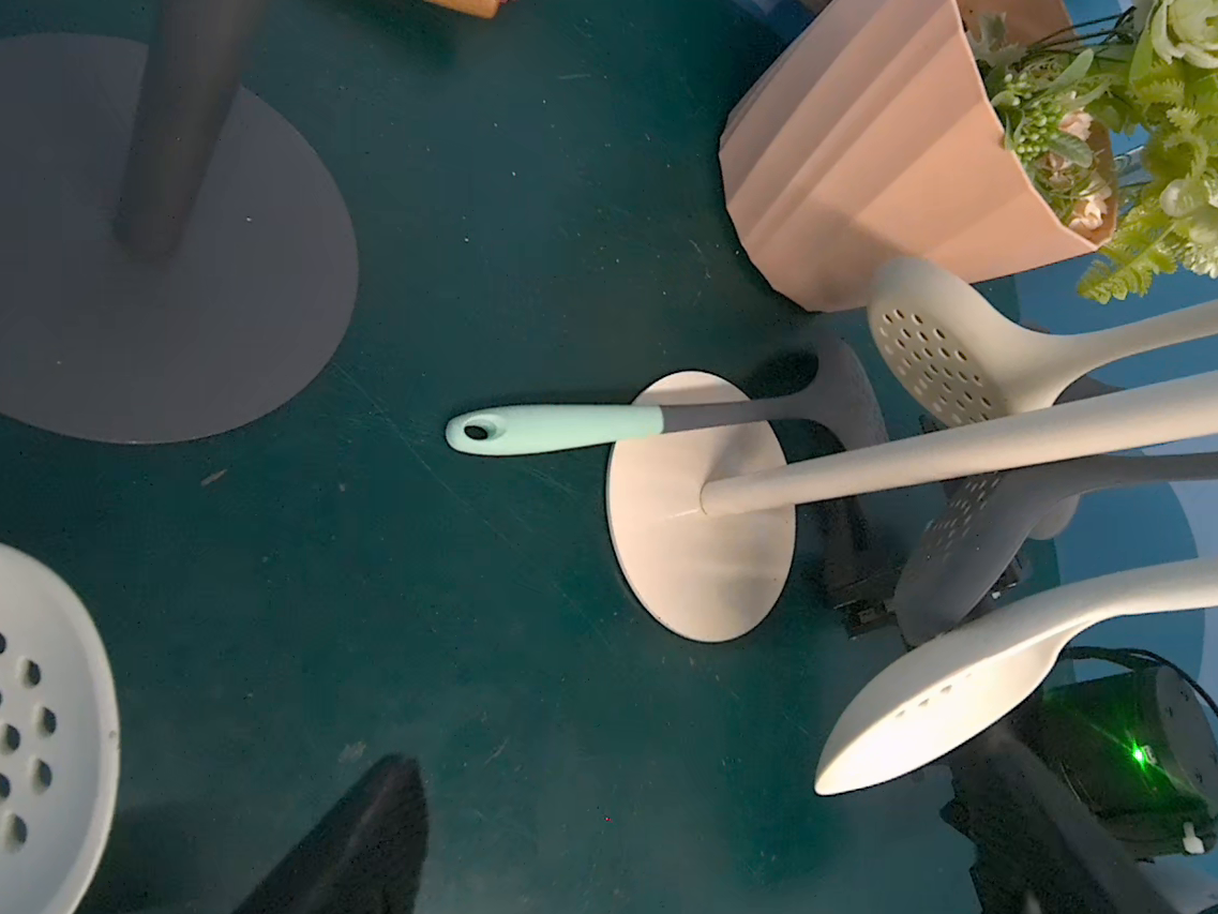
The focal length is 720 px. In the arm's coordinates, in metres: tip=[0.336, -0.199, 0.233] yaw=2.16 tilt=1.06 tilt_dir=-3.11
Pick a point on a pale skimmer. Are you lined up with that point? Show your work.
Pale skimmer: at (933, 345)
Spot straight below the gripper: (260, 697)
Gap right in the picture ≈ 0.198 m
Gap up in the picture ≈ 0.127 m
Picture right, in the arm's axes = (cos(yaw), sin(yaw)) = (cos(2.16), sin(2.16)) = (-0.556, 0.831)
Picture up, in the arm's axes = (-sin(yaw), cos(yaw)) = (-0.831, -0.556)
Move = gap right × picture right + gap up × picture up = 0.198 × (-0.556, 0.831) + 0.127 × (-0.831, -0.556) = (-0.216, 0.094) m
New position = tip + move = (0.336, -0.199) + (-0.216, 0.094) = (0.120, -0.105) m
Distance to move = √((-0.216)² + 0.094²) = 0.236 m
Lined up (within 0.02 m)? 0.236 ≥ 0.02, so no
